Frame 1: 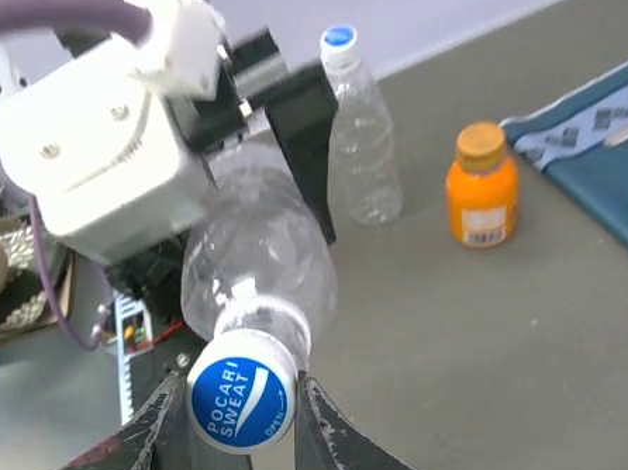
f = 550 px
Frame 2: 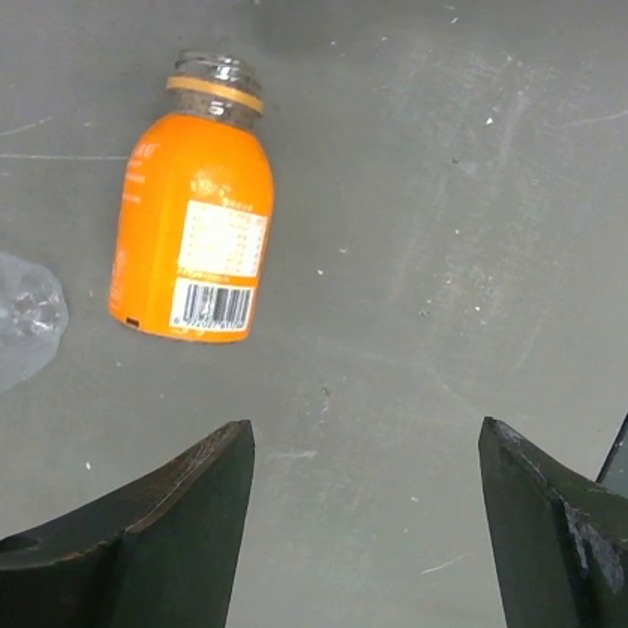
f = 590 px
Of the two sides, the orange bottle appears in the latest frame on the left.
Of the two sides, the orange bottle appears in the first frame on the right.
